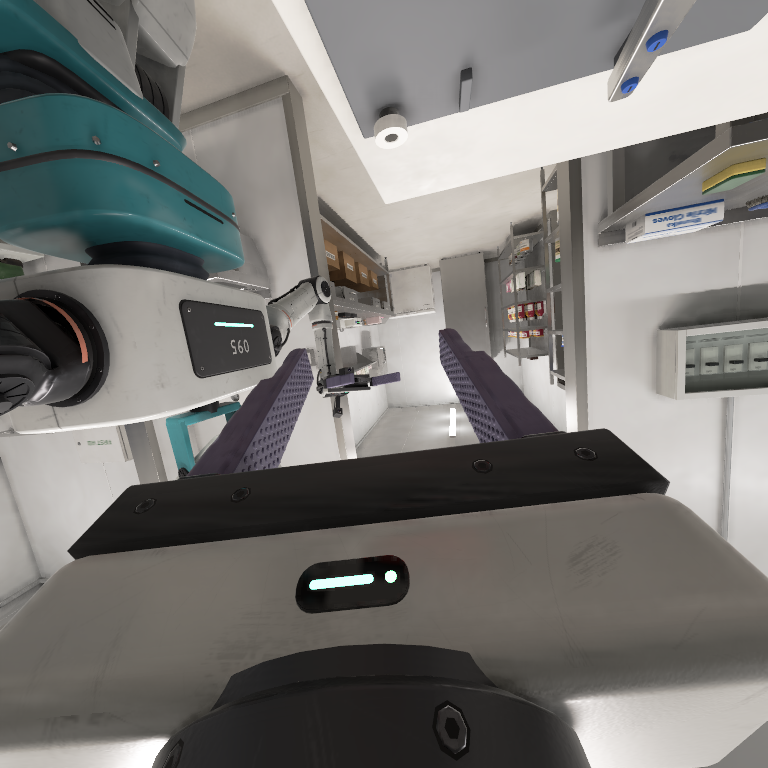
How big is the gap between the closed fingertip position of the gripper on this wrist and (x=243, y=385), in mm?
328

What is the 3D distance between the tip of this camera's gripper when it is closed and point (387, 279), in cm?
471.6

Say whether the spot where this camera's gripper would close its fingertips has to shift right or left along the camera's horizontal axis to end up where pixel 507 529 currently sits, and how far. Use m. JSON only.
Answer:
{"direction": "right", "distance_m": 0.029}

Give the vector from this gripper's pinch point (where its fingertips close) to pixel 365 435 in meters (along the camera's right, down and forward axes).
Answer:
(-0.292, 0.851, 4.678)

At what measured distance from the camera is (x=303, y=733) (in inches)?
1.21

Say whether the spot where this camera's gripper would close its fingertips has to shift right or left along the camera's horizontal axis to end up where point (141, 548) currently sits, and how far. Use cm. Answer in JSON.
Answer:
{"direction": "left", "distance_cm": 4.6}

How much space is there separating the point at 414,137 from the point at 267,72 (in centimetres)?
141.3

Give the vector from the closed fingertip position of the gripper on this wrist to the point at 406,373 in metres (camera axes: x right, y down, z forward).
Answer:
(0.485, -0.203, 6.228)

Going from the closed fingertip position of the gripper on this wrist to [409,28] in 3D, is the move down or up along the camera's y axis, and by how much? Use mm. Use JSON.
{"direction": "up", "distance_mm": 306}

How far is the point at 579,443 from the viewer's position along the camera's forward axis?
0.243 ft

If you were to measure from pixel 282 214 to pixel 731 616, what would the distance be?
68.34 inches

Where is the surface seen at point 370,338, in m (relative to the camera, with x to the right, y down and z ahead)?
(-0.258, -0.870, 5.786)

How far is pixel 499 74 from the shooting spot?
34.3cm

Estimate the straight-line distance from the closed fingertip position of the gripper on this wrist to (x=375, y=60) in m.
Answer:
0.322

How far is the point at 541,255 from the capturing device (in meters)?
4.048

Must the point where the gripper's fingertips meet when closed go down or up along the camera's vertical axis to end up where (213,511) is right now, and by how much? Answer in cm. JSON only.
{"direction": "down", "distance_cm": 4.9}

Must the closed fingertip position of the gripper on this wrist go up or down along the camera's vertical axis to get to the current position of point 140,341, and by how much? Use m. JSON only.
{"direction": "up", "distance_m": 0.024}

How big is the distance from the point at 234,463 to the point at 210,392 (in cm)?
33.2

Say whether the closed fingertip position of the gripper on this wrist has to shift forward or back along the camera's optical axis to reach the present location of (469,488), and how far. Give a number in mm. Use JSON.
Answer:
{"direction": "back", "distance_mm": 141}

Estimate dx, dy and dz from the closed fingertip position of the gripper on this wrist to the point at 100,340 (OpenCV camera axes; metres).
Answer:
(-0.270, -0.023, 0.088)
